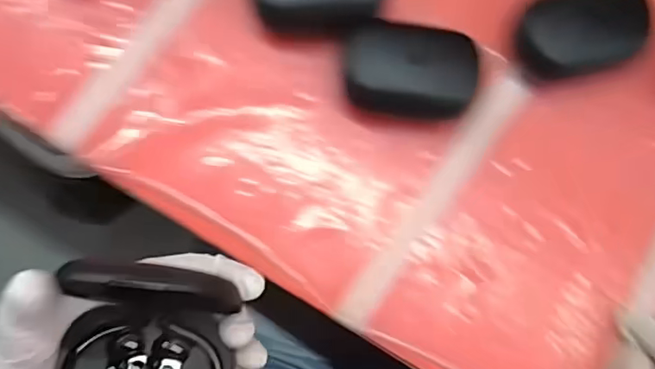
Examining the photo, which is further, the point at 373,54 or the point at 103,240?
the point at 103,240

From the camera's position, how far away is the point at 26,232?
1.128 metres

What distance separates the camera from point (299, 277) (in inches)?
12.88

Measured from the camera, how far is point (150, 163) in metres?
0.338

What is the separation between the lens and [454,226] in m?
0.334

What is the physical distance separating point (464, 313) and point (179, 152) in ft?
0.667

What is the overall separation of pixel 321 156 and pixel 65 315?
0.542 ft

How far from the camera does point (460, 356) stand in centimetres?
32.2

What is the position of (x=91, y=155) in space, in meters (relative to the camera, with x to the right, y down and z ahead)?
(-0.145, -0.017, 0.335)

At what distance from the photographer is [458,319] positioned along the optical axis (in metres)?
0.327

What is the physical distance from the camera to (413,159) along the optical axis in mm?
332

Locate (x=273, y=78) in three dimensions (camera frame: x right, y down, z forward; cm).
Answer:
(-3.4, -6.6, 34.1)

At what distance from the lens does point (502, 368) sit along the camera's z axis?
0.322 metres

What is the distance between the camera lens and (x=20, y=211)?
1.123 metres

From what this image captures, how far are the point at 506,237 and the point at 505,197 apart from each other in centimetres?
2.5

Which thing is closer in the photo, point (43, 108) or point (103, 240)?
point (43, 108)

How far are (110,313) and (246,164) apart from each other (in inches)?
4.54

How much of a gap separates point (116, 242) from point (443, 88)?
3.083ft

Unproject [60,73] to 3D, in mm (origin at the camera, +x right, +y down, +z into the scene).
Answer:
(-171, -70, 352)

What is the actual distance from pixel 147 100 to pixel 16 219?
3.137 ft
